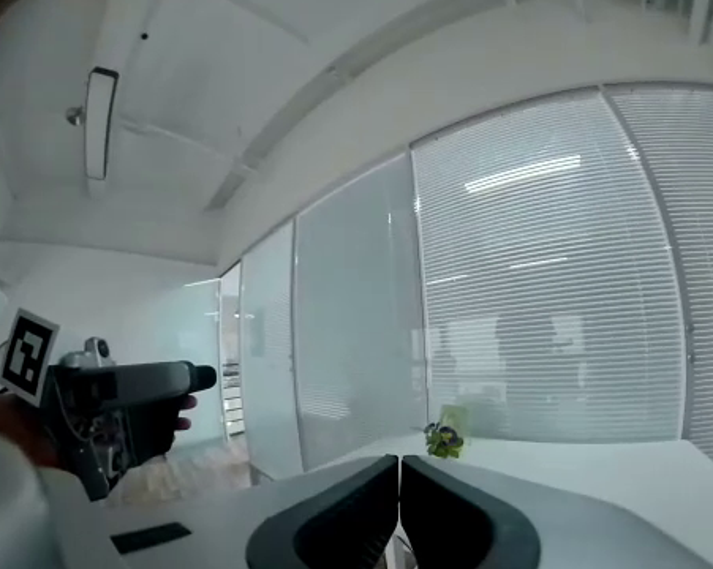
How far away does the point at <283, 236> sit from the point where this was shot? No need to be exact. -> 196 centimetres
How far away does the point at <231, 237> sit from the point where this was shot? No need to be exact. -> 288 centimetres
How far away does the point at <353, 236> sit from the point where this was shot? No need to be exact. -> 140 centimetres
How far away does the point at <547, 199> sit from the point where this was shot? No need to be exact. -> 73 centimetres
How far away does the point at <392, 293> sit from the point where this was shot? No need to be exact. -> 114 centimetres
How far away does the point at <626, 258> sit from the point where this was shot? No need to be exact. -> 50 centimetres
